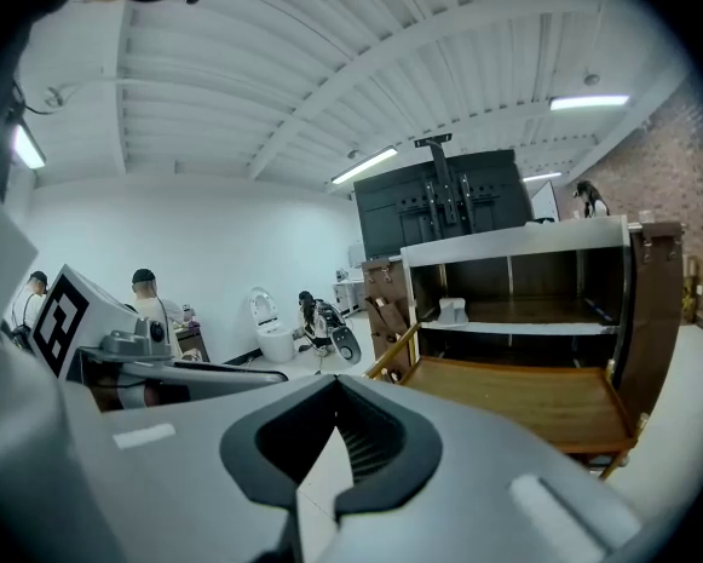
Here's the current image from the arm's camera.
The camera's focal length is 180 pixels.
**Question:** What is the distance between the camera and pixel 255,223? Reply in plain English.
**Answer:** The range from the camera to pixel 255,223 is 241.5 cm.

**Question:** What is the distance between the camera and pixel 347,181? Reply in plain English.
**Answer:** The range from the camera to pixel 347,181 is 331.0 cm.

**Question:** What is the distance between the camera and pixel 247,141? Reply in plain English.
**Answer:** The range from the camera to pixel 247,141 is 176.4 cm.

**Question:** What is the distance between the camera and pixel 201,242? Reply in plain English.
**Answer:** The range from the camera to pixel 201,242 is 185.8 cm.

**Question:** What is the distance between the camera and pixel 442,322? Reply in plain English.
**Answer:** The range from the camera to pixel 442,322 is 64.9 cm.

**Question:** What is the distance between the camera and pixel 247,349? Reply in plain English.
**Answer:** The range from the camera to pixel 247,349 is 220.4 cm.

